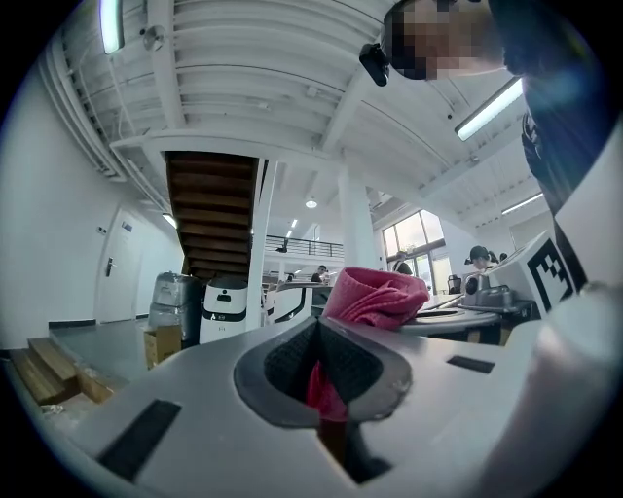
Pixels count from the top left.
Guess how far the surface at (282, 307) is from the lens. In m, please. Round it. 1.42 meters
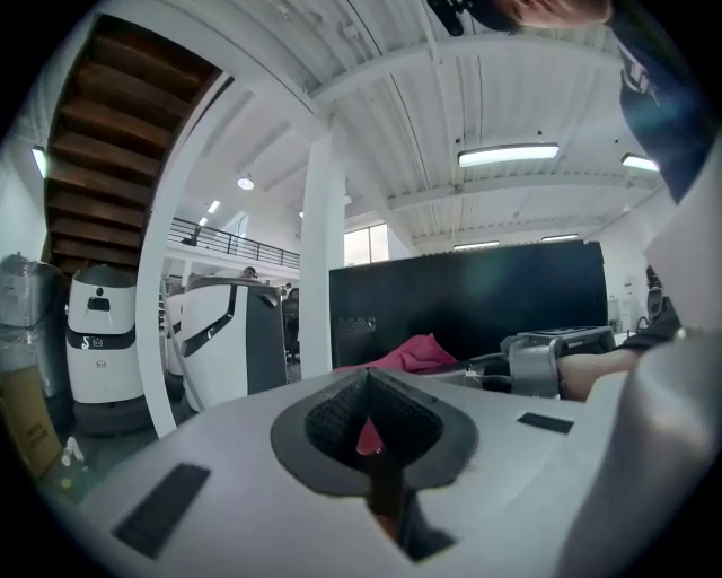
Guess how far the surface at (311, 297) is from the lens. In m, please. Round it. 1.06 meters
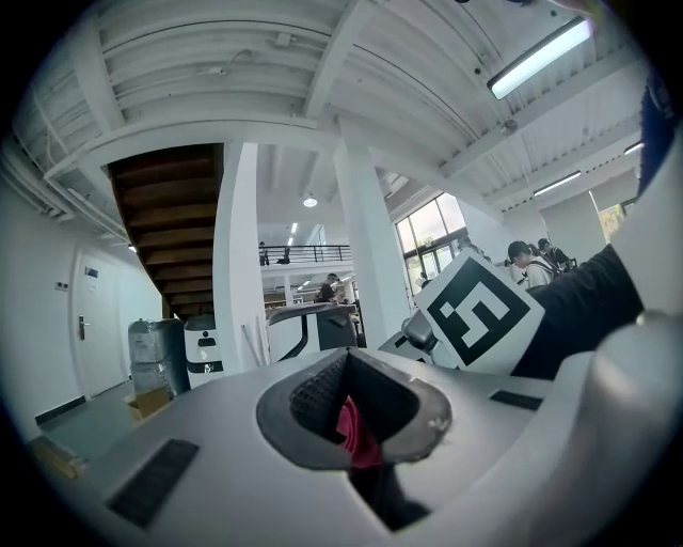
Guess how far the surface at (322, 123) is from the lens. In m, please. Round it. 1.07 meters
